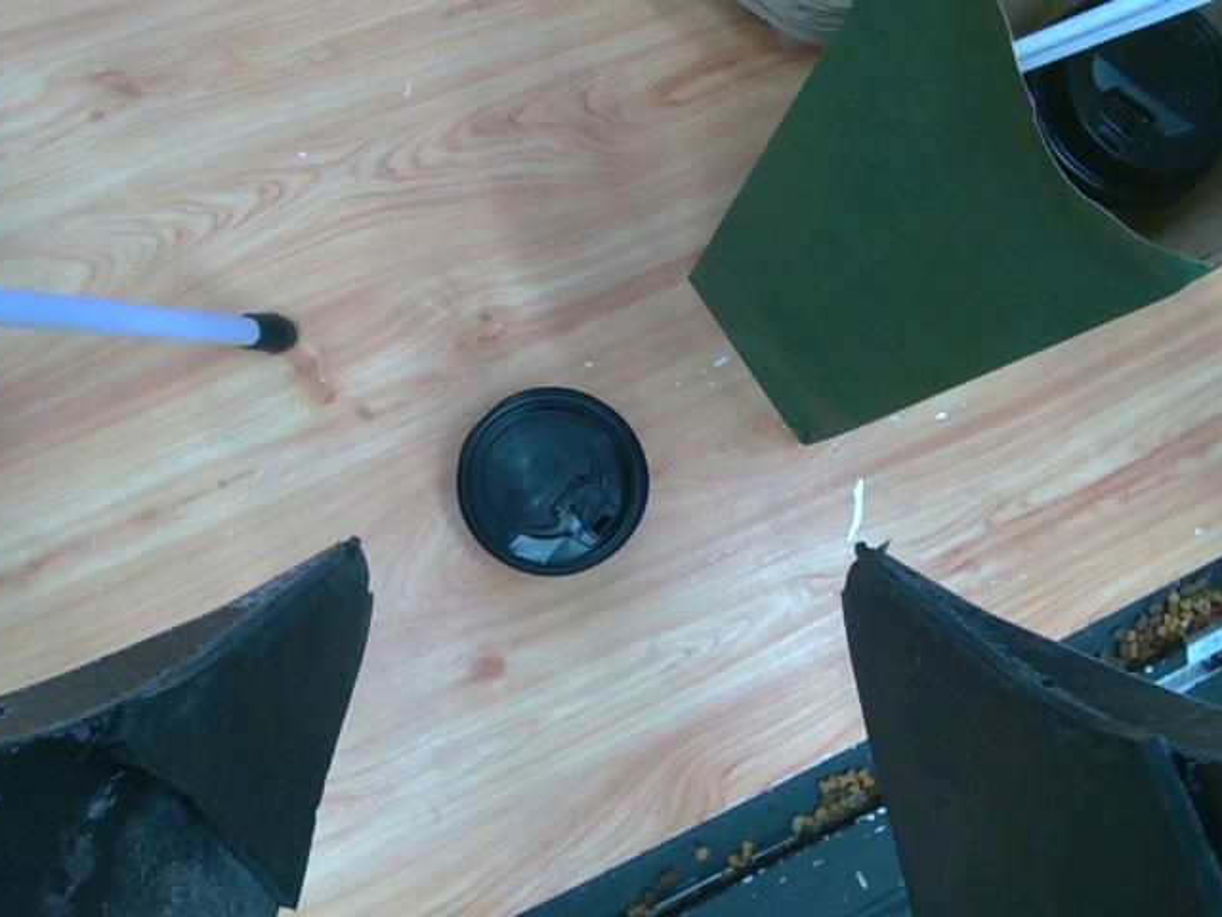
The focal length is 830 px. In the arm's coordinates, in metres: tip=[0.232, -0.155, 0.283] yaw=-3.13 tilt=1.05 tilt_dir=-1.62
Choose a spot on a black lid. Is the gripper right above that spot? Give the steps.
Black lid: at (550, 457)
Spot straight below the gripper: (556, 581)
Error right in the picture ≈ -0.003 m
Error up in the picture ≈ 0.061 m
Picture right, in the arm's axes = (cos(yaw), sin(yaw)) = (cos(-3.13), sin(-3.13)) = (-1.000, -0.012)
Picture up, in the arm's axes = (-sin(yaw), cos(yaw)) = (0.012, -1.000)
Move = error right × picture right + error up × picture up = -0.003 × (-1.000, -0.012) + 0.061 × (0.012, -1.000) = (0.004, -0.061) m
Target = tip + move = (0.232, -0.155) + (0.004, -0.061) = (0.236, -0.216) m
Length of the move = √(0.004² + (-0.061)²) = 0.061 m
Lined up (within 0.02 m)? 0.061 ≥ 0.02, so no
